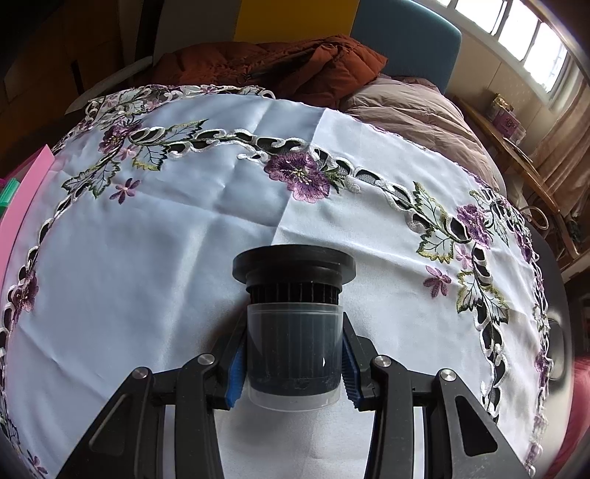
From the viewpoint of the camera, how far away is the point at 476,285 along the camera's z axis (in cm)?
16.0

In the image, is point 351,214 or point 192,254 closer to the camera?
point 192,254

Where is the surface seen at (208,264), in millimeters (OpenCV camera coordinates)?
(-52, 4, 132)

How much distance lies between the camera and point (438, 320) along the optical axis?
0.142m

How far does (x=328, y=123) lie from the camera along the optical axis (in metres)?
0.226

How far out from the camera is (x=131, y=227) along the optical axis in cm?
13.2

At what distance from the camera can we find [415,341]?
0.132m

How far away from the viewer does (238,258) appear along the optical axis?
0.094 meters

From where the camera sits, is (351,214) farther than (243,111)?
No

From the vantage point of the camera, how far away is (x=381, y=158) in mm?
216

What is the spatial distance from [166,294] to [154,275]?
0.052ft

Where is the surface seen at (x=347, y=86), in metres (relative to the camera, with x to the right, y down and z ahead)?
(0.114, -0.358, 0.363)

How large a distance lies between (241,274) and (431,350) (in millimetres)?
139

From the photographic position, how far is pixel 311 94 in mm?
371

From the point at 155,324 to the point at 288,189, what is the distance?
13.2 cm

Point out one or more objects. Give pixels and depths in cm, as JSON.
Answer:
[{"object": "black canister", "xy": [294, 324], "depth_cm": 8.3}, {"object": "tablecloth", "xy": [155, 258], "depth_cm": 12.7}]

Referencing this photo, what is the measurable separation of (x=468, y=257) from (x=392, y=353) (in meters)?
0.136

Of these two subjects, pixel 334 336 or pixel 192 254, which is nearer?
pixel 334 336
